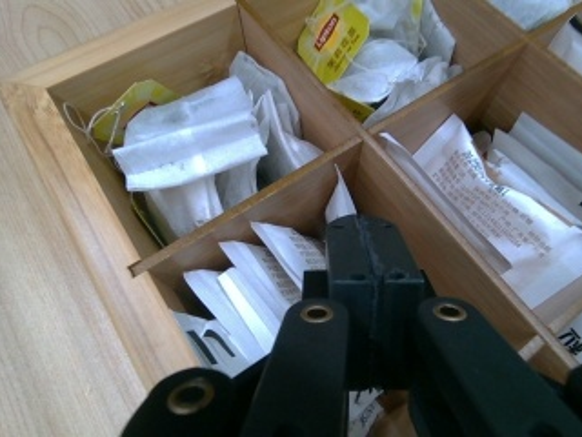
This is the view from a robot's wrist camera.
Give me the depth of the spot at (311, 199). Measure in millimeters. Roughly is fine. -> 119 millimetres
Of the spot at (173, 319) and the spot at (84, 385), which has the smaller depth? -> The spot at (173, 319)
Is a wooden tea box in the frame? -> Yes
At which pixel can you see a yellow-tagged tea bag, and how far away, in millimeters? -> (331, 35), 148 millimetres
